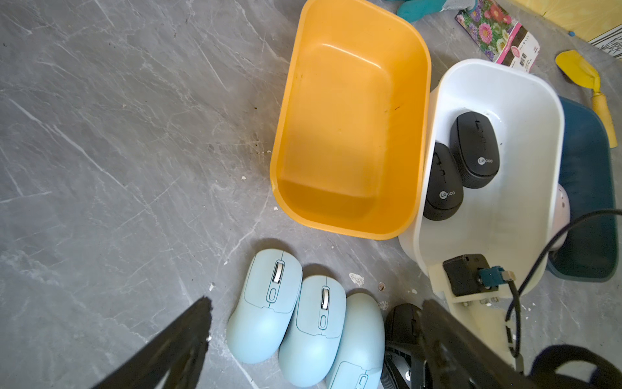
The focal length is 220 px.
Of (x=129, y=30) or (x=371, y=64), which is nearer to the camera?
(x=129, y=30)

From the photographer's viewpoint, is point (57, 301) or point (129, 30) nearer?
point (57, 301)

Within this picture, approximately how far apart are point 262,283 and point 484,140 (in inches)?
13.13

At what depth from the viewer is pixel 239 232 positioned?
245 millimetres

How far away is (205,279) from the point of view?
0.231 meters

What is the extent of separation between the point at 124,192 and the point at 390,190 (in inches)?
11.71

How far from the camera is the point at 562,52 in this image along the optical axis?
0.454 metres

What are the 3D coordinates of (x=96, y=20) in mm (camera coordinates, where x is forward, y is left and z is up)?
(230, 230, 167)

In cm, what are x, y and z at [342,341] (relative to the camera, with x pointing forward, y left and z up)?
(23.5, -3.2, -15.4)

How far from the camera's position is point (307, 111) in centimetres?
28.0

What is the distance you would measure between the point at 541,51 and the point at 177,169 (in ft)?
2.225

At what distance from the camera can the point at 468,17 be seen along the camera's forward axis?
38.3 cm

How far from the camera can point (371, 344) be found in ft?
0.760

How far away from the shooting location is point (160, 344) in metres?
0.068

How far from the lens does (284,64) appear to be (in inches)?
11.07

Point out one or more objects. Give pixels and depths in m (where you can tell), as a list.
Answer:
- white bin (525,100): 0.298 m
- black mouse (400,323): 0.260 m
- dark blue bin (585,151)
- yellow bin (292,135): 0.271 m

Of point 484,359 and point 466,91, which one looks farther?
point 466,91

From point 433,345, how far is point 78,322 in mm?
291
